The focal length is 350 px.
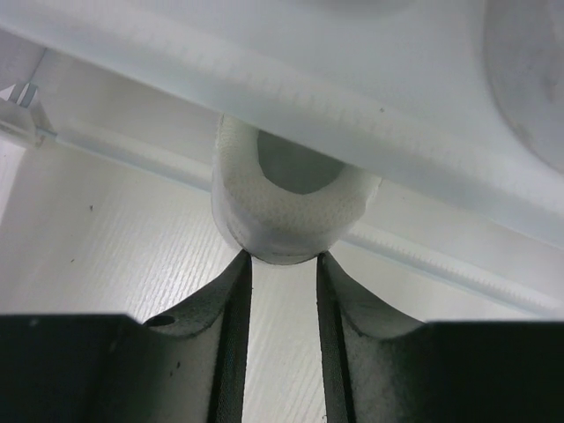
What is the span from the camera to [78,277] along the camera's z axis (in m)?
0.212

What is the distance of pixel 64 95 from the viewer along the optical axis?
0.206 meters

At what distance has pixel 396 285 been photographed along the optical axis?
9.28 inches

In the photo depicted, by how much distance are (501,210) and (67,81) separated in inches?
9.30

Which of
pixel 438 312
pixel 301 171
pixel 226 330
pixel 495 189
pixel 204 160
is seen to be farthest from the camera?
pixel 438 312

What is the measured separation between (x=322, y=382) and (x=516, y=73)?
8.8cm

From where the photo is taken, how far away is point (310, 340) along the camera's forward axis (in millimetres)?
226

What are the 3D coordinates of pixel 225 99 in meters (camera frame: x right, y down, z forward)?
(-0.015, -0.027, 0.081)

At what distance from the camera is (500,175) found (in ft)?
0.287

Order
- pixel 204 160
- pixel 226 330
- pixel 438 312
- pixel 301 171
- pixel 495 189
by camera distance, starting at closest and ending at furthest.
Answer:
pixel 226 330 → pixel 495 189 → pixel 301 171 → pixel 204 160 → pixel 438 312

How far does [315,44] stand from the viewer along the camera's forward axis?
0.276 feet

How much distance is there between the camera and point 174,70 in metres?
0.080

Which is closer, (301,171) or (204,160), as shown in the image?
(301,171)

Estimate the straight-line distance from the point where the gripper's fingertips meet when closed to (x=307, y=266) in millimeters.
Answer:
82

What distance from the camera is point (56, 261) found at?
0.211m

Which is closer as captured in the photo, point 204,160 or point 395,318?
point 395,318

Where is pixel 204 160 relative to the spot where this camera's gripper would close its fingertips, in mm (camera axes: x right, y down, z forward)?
(-50, -51, 65)

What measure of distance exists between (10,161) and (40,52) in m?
0.069

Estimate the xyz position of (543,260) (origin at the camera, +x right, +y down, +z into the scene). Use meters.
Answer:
(0.178, 0.033, 0.237)

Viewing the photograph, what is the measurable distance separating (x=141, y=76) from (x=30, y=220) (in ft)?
0.606

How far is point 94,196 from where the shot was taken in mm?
216

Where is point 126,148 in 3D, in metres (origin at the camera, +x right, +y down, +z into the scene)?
(-0.099, -0.040, 0.212)

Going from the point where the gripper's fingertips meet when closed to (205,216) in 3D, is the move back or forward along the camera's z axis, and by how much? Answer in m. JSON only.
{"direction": "forward", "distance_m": 0.074}

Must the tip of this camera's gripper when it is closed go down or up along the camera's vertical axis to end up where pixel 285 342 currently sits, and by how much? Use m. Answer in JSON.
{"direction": "down", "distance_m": 0.066}

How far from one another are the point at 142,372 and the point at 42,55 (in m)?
0.235

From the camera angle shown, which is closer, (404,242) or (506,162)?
(506,162)
